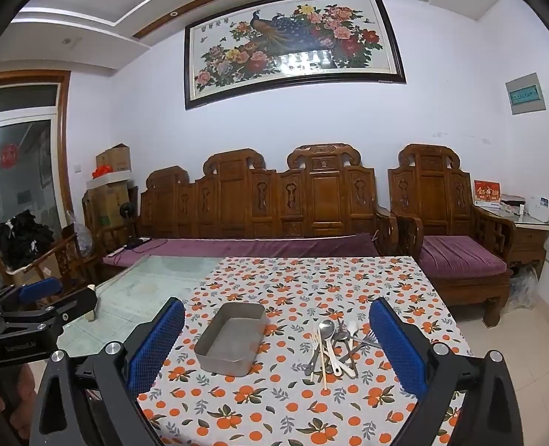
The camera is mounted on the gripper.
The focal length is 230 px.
(1) whats closer to the camera the spot at x=364, y=158 or the spot at x=346, y=290
Solution: spot at x=346, y=290
(2) I want to know how far the spot at x=97, y=145 is from the camera. I need it in meters. Roughly is fine.
Solution: 1.9
(3) Kindly provide the distance between the spot at x=383, y=274 and the spot at x=97, y=145. I need it in meters. Roughly is fine.
Solution: 2.9
(4) If you measured from the camera, how much farther would the spot at x=218, y=236 be than the spot at x=383, y=274 (meters)? Roughly is fine.
Solution: 1.0
(5) From the spot at x=407, y=135, how far is the spot at x=431, y=207 (meters)? Roughly is fine.
Solution: 0.5
(6) Camera distance of the spot at x=431, y=207 (meters)? Roughly is fine.
Solution: 1.3
(7) What's the depth of the spot at x=407, y=135 in this frame (meters)? Roughly is fine.
Solution: 1.4
